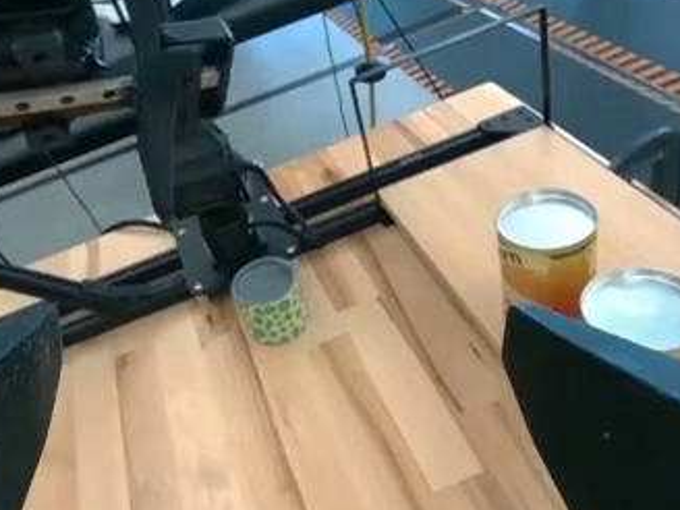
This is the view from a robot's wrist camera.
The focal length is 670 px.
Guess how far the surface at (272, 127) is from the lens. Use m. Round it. 2.6m
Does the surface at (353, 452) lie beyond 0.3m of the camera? yep
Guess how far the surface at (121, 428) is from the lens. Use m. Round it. 0.6m
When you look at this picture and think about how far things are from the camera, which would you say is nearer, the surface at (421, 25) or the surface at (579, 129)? the surface at (579, 129)
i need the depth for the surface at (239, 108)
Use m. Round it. 2.8m
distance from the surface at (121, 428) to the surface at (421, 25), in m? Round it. 2.7m
